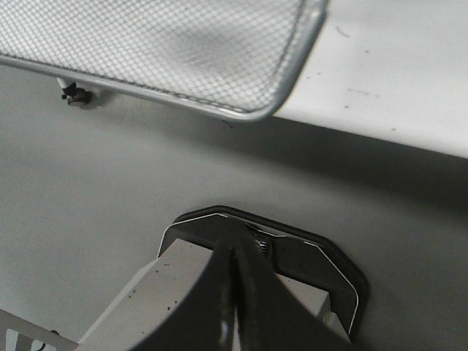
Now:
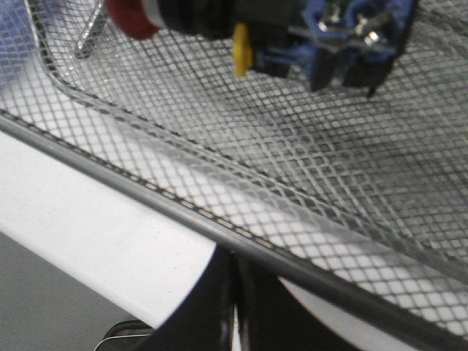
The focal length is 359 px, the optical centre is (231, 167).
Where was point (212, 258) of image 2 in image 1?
on the gripper
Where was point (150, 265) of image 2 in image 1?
[143, 43]
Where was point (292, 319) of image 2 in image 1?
on the gripper
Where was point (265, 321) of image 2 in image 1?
on the gripper
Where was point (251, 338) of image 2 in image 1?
on the gripper
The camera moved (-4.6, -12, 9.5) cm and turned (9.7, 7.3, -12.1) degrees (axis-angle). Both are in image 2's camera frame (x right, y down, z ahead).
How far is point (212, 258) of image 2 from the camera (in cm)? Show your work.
In image 1: it moves with the camera, so can't triangulate
Depth by eye ≈ 9.8 cm
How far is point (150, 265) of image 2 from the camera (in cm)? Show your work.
In image 1: (143, 43)
Lens distortion: small
Corrected for the turn = (143, 43) rotated by (-9.7, -7.3, 12.1) degrees = (120, 84)
Parallax in y = 84 - 265 = -181 px
Pixels from centre = 84 - 167 = -83 px
Depth = (focal length × move down - pixels from centre × move ahead) / parallax = (359 × (-12) - (-83) × 9.5) / (-181) = (-4308 - (-788.5)) / (-181) = -3519.5 / (-181) = 19.4 cm
